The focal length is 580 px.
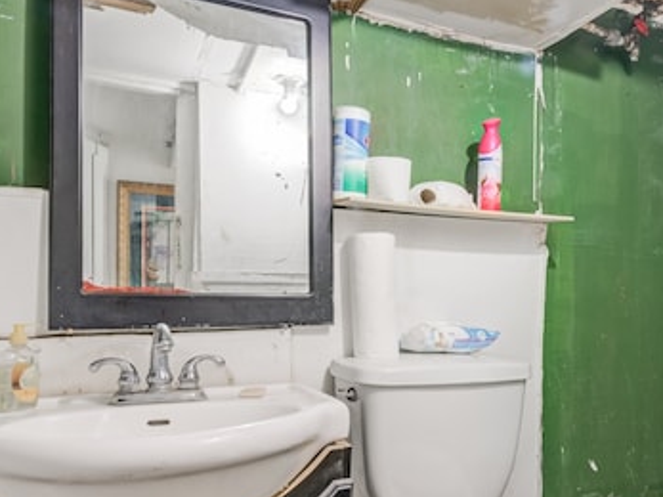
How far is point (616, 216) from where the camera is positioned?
1666 mm

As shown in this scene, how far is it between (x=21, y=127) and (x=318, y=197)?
0.57m

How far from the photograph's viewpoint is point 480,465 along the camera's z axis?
1.21 meters

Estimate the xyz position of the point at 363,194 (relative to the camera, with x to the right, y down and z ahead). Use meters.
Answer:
(0.08, -0.12, 1.32)

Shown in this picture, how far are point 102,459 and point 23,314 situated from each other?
0.50m

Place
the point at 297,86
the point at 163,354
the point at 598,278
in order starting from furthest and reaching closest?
the point at 598,278 → the point at 297,86 → the point at 163,354

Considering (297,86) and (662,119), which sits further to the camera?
(662,119)

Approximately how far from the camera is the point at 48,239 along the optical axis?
1144mm

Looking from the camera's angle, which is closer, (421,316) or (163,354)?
(163,354)

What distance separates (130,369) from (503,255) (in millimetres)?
953

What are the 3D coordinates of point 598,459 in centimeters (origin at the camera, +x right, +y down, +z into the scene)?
(79, 62, 161)

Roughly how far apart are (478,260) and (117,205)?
34.0 inches

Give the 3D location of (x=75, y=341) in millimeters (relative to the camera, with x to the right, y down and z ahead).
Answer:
(-481, 179, 1159)

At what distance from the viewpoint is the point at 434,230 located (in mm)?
1459

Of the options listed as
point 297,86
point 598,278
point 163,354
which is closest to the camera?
point 163,354

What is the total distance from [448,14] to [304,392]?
0.96m

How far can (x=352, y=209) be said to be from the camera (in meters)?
1.38

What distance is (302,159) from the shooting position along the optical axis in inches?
51.7

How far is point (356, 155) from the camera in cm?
133

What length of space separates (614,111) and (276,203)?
42.4 inches

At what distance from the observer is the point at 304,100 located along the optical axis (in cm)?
133

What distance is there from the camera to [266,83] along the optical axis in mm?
1313

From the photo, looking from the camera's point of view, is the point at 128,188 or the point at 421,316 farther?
the point at 421,316
